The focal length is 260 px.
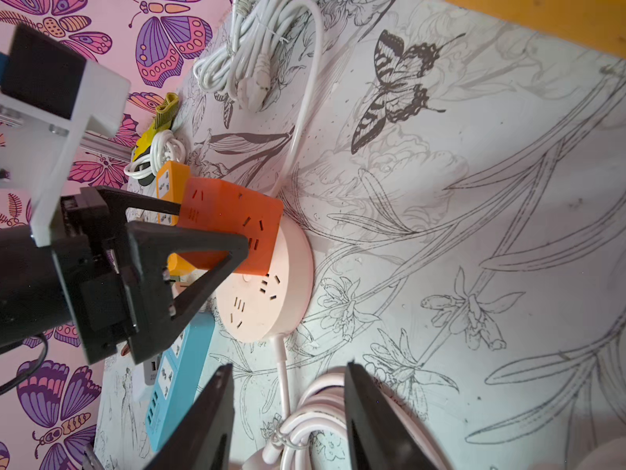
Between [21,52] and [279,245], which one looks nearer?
[21,52]

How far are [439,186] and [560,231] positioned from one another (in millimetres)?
57

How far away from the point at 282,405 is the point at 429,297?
0.450ft

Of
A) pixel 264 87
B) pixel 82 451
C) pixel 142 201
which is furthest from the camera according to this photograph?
pixel 82 451

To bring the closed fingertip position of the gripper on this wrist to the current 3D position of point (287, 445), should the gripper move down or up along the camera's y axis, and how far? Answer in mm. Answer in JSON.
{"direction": "down", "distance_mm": 88}

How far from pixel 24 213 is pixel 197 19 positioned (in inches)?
23.66

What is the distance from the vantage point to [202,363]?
30.7cm

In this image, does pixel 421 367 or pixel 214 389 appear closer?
pixel 214 389

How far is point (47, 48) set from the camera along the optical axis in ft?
0.355

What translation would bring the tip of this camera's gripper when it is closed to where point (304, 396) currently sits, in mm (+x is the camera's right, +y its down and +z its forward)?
(2, 65, 106)

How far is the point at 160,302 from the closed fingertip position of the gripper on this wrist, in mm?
90

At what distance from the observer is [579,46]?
13.7 centimetres

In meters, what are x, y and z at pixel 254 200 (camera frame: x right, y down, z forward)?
(-0.044, -0.024, 0.191)

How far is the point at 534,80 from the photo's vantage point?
0.477ft

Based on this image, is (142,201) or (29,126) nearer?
(29,126)

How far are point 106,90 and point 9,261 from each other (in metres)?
0.090

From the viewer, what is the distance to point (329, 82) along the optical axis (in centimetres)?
24.2

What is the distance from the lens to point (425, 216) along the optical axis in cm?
17.0

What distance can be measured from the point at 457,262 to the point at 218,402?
0.450ft

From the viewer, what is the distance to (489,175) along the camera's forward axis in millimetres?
152

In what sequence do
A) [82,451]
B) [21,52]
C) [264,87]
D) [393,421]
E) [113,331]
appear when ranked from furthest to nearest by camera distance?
[82,451] → [264,87] → [113,331] → [21,52] → [393,421]

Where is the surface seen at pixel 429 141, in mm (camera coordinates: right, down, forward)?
(73, -56, 175)

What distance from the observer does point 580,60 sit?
0.445 ft

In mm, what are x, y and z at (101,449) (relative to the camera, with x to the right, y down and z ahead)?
(-440, 416, 514)

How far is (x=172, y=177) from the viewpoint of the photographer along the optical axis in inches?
14.44

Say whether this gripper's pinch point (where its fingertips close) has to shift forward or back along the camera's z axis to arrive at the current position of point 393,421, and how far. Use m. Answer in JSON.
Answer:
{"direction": "back", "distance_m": 0.025}
